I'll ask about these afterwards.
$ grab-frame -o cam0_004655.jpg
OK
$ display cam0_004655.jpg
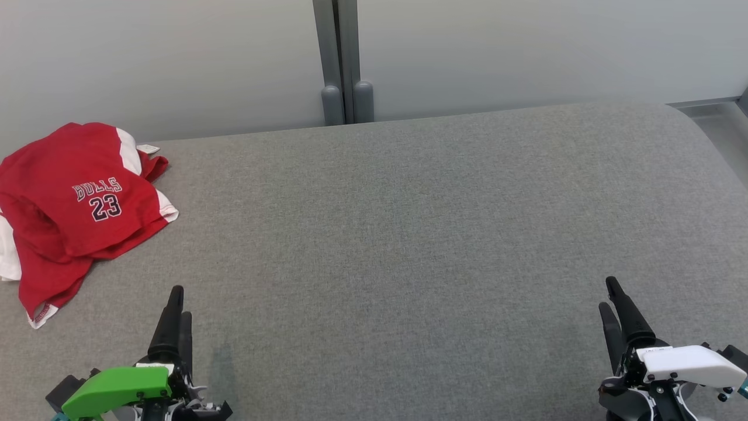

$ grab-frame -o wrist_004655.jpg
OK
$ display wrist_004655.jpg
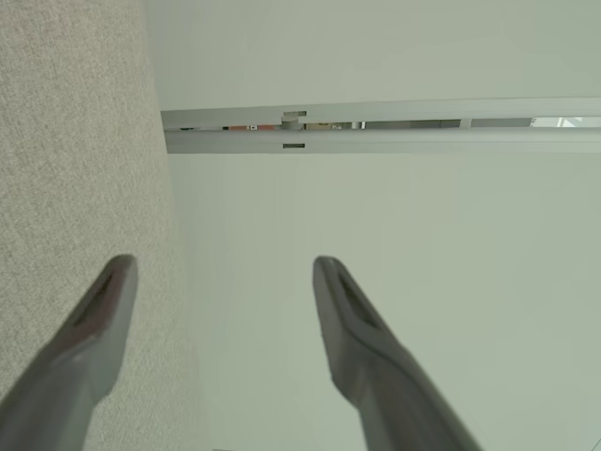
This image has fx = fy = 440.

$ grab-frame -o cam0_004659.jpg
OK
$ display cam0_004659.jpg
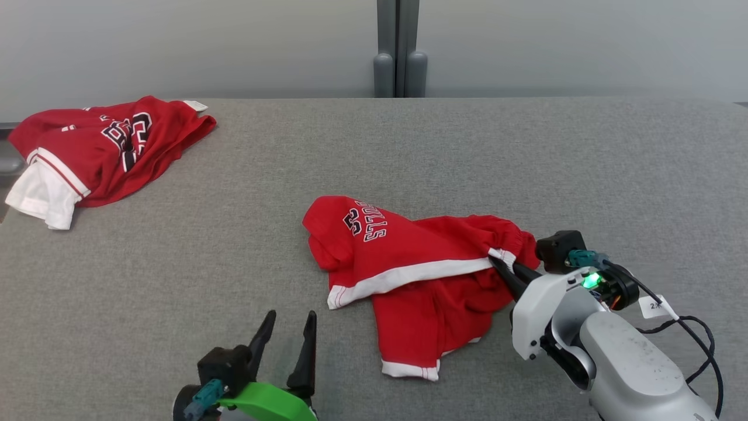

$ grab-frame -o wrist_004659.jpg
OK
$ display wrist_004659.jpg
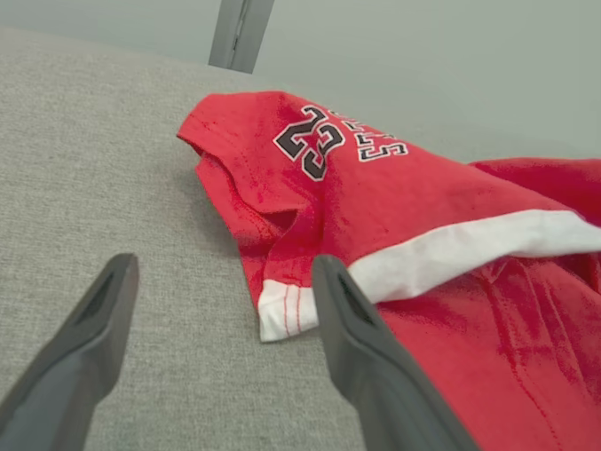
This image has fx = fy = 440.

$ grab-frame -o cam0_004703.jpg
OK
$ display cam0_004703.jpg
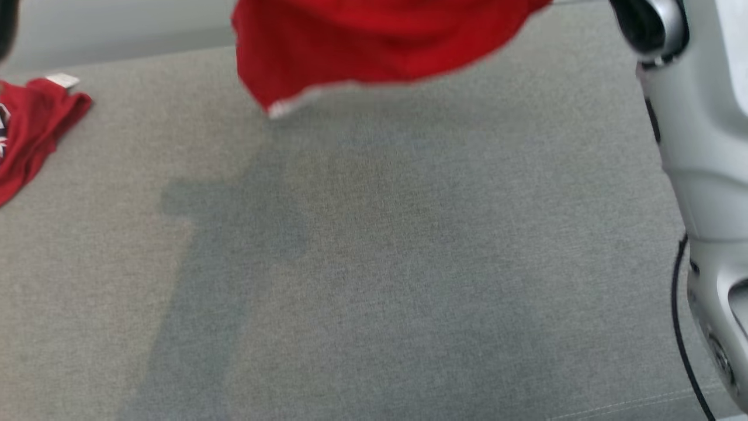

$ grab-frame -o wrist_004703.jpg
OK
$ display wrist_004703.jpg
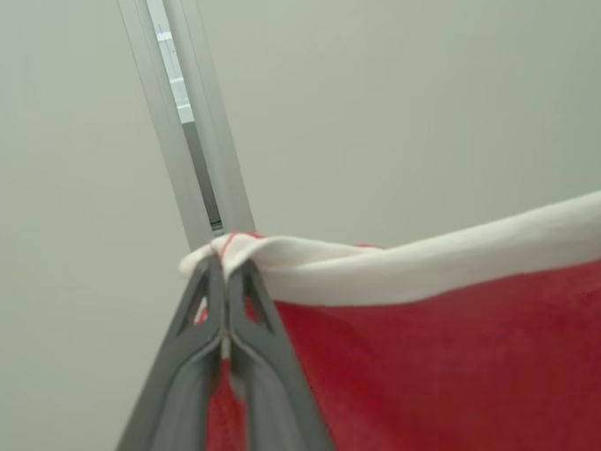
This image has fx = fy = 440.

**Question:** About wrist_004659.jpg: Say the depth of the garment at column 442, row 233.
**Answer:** 19.4 cm

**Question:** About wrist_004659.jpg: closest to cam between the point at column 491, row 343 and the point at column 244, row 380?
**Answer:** the point at column 244, row 380

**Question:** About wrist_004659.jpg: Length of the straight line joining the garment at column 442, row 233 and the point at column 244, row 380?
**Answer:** 10.1 cm

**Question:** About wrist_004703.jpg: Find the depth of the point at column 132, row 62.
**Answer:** 45.6 cm

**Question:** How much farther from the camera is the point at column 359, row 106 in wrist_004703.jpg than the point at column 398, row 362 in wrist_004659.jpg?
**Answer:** 50.7 cm

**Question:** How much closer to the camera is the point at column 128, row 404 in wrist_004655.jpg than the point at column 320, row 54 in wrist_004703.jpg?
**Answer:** 27.7 cm

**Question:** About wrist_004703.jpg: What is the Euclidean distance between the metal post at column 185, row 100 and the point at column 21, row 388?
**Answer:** 36.1 cm

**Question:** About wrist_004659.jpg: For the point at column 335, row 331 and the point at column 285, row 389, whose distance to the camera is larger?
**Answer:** the point at column 285, row 389

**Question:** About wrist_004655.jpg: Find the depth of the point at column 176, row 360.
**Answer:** 40.9 cm

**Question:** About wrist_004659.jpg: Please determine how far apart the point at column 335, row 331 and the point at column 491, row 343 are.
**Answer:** 14.5 cm

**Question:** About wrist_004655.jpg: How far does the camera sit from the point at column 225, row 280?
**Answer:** 87.8 cm

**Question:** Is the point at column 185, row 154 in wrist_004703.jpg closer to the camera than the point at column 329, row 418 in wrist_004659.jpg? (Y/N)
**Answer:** N

